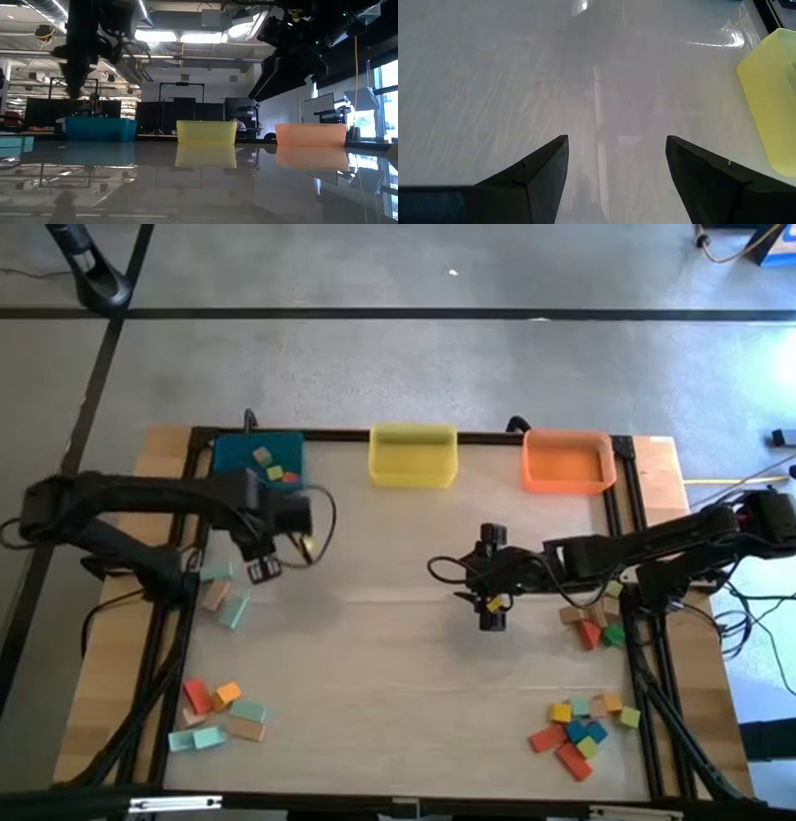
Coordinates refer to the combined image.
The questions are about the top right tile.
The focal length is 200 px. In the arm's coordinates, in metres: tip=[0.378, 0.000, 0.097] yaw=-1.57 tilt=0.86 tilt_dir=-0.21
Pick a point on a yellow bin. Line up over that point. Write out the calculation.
Yellow bin: pixel (770, 93)
Going straight down, the gripper lands at: (583, 175)
Error right in the picture ≈ 0.232 m
Error up in the picture ≈ 0.103 m
Picture right, in the arm's axes = (cos(yaw), sin(yaw)) = (cos(-1.57), sin(-1.57)) = (0.001, -1.000)
Picture up, in the arm's axes = (-sin(yaw), cos(yaw)) = (1.000, 0.001)
Move = error right × picture right + error up × picture up = 0.232 × (0.001, -1.000) + 0.103 × (1.000, 0.001) = (0.103, -0.232) m
Goal = tip + move = (0.378, 0.000) + (0.103, -0.232) = (0.481, -0.232) m
Length of the move = √(0.103² + (-0.232)²) = 0.254 m
Already lined up (within 0.02 m)? 0.254 ≥ 0.02, so no
